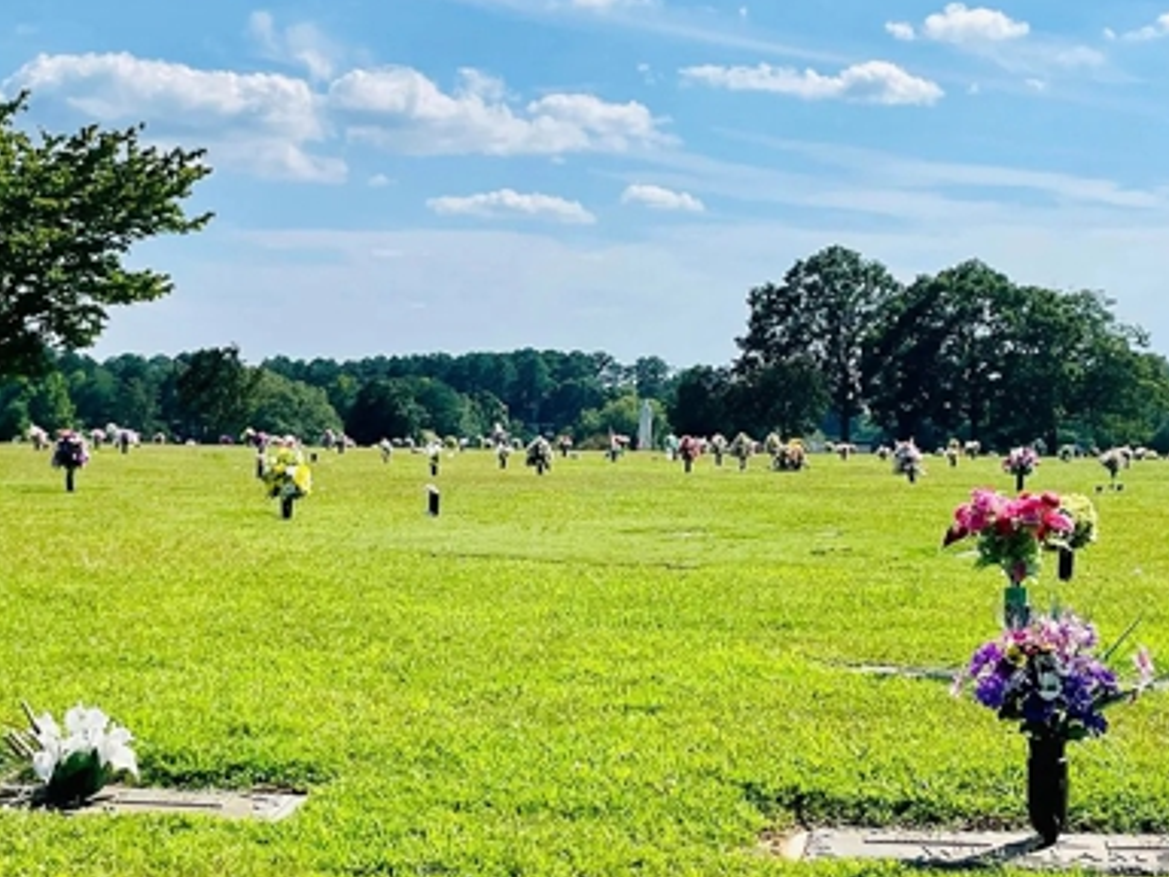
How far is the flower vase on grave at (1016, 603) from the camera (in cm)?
849.2
